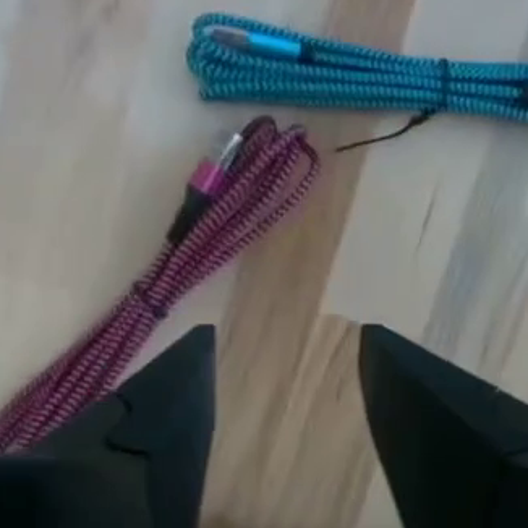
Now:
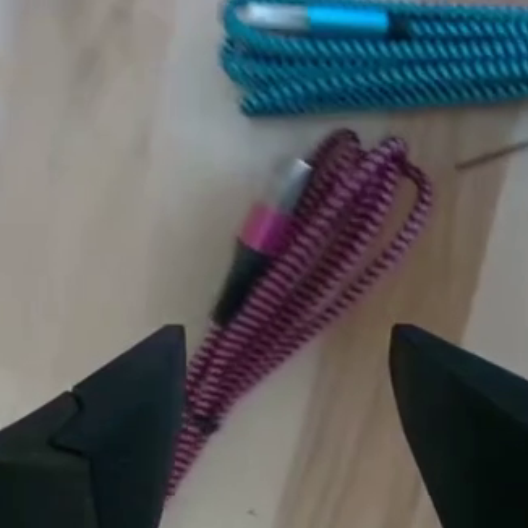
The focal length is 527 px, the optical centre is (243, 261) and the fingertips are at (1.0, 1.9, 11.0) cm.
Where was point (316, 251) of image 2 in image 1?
[243, 197]
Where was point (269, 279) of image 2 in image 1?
[210, 213]
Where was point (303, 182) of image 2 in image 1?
[237, 149]
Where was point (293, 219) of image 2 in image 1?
[228, 173]
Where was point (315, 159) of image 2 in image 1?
[246, 134]
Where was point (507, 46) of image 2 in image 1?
[372, 75]
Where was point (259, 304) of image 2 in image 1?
[202, 229]
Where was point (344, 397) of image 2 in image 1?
[254, 295]
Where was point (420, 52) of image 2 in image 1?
[318, 72]
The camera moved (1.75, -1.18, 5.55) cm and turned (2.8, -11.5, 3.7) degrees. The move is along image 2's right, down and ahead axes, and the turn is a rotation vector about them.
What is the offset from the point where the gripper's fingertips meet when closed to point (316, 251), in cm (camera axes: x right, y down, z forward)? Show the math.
Match in image 1: (243, 197)
Lens distortion: small
With the camera's turn undone = (243, 197) rotated by (-2.8, 11.5, -3.7) degrees = (347, 219)
Shift in y = 219 - 251 = -32 px
Pixels from centre = 219 - 261 = -42 px
Depth = (focal length × move down - pixels from centre × move ahead) / shift = (527 × (-1.18) - (-42) × 5.55) / (-32) = (-621.86 - (-233.1)) / (-32) = -388.76 / (-32) = 12.1 cm
Right of the camera = (x - centre x) × depth / focal length = (316 - 243) × 12.1 / 527 = 1.7 cm
Down from the camera = (y - centre y) × depth / focal length = (251 - 261) × 12.1 / 527 = -0.2 cm
From the fingertips = (right, down, depth) - fingertips = (1.7, -0.2, 12.1) - (1.0, 1.9, 11.0) = (0.7, -2.1, 1.1) cm
Would the fingertips close on that exact spot? no
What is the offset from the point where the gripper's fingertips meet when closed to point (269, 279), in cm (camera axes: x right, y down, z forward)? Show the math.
Match in image 1: (210, 213)
Lens distortion: small
With the camera's turn undone = (210, 213) rotated by (-2.8, 11.5, -3.7) degrees = (314, 237)
Shift in x = 314 - 269 = 45 px
Pixels from centre = 314 - 243 = 71 px
Depth = (focal length × move right - pixels from centre × move ahead) / shift = (527 × 1.75 - 71 × 5.55) / 45 = (922.25 - 394.05) / 45 = 528.2 / 45 = 11.7 cm
Right of the camera = (x - centre x) × depth / focal length = (269 - 243) × 11.7 / 527 = 0.6 cm
Down from the camera = (y - centre y) × depth / focal length = (279 - 261) × 11.7 / 527 = 0.4 cm
From the fingertips = (right, down, depth) - fingertips = (0.6, 0.4, 11.7) - (1.0, 1.9, 11.0) = (-0.4, -1.5, 0.7) cm
Would the fingertips close on that exact spot? maybe
